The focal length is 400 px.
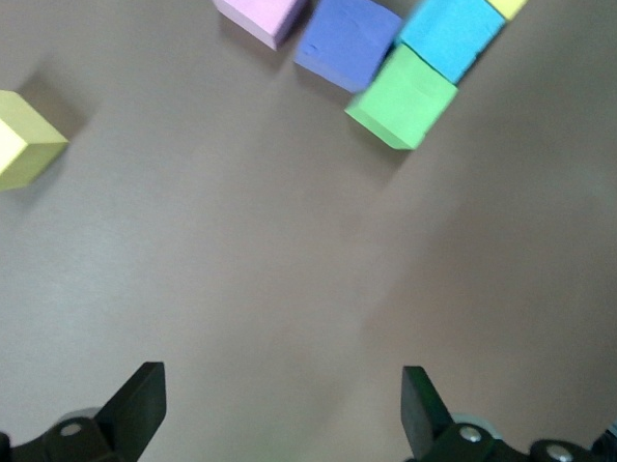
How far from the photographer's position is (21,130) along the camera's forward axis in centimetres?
32.0

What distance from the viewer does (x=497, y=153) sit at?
0.400 metres

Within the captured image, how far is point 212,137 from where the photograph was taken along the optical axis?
380 mm

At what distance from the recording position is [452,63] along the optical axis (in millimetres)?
321

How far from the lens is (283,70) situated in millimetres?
370

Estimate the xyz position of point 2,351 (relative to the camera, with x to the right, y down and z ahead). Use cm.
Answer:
(-32.4, 12.8, 42.1)

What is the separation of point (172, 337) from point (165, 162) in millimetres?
186

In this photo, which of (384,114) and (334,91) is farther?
(334,91)

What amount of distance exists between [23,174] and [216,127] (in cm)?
17.3

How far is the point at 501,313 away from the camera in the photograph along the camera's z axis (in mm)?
445

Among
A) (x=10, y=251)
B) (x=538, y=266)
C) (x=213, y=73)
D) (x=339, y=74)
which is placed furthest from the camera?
(x=538, y=266)

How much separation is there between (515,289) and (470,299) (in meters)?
0.052

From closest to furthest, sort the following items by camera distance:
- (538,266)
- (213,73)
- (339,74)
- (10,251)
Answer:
1. (339,74)
2. (213,73)
3. (10,251)
4. (538,266)

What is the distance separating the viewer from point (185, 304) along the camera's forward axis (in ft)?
1.377

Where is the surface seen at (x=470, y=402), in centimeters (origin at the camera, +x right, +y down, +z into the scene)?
(19.2, 20.4, 47.2)

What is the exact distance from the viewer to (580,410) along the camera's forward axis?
484 mm

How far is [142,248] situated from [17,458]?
1.048 feet

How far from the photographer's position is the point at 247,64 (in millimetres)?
366

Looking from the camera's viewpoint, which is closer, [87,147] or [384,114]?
[384,114]

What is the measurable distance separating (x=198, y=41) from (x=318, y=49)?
0.119 m

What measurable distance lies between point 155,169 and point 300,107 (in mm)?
150

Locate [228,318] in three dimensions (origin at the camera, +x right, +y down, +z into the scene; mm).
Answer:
(-85, 93, 427)

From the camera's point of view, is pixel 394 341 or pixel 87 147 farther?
pixel 394 341
